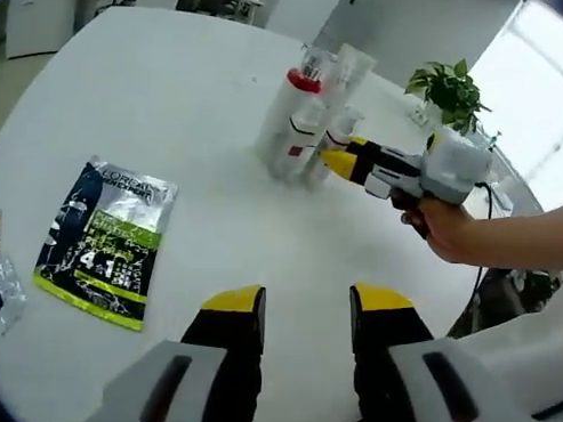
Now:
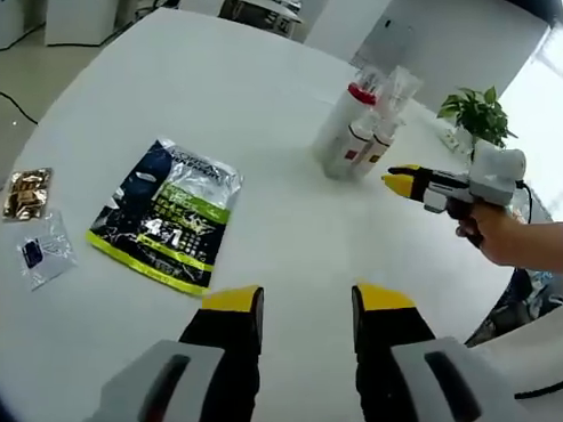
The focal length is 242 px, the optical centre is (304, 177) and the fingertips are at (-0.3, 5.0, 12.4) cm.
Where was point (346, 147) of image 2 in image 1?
[289, 143]
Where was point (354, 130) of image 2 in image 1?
[295, 123]
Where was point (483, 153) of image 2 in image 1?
[444, 146]
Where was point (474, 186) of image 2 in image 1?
[427, 180]
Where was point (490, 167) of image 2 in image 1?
[449, 164]
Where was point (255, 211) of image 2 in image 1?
[189, 227]
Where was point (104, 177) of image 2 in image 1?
[42, 212]
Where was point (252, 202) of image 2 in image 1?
[186, 218]
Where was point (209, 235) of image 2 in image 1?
[141, 262]
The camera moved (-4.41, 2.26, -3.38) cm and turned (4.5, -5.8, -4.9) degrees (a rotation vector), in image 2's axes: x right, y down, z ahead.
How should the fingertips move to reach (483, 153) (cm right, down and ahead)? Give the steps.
Match in image 1: (444, 146)
Lens distortion: too large to triangulate
Depth by eye ≈ 24.1 cm
Right of the camera ≈ 22.5 cm
Down from the camera ≈ -3.0 cm
From the fingertips = (right, down, depth) - fingertips = (22.5, -3.0, 24.1) - (-0.3, 5.0, 12.4) = (22.8, -8.0, 11.7) cm
Would the fingertips close on that exact spot? no
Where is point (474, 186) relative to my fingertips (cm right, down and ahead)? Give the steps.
Match in image 1: (427, 180)
Lens distortion: large, but it mostly cancels out here
With the camera's turn undone = (427, 180) rotated by (-4.5, 5.8, 4.9) degrees = (459, 212)
Shift in y = 212 - 186 = 26 px
Pixels from centre = 212 - 177 = 35 px
Depth = (focal length · move down - pixels from centre · move ahead) / shift = (242 · 2.26 - 35 · (-3.38)) / 26 = (546.92 - (-118.3)) / 26 = 665.22 / 26 = 25.6 cm
Right of the camera ≈ 22.0 cm
Down from the camera ≈ 1.2 cm
From the fingertips = (right, down, depth) - fingertips = (22.0, 1.2, 25.6) - (-0.3, 5.0, 12.4) = (22.3, -3.8, 13.2) cm
Would the fingertips close on that exact spot? no
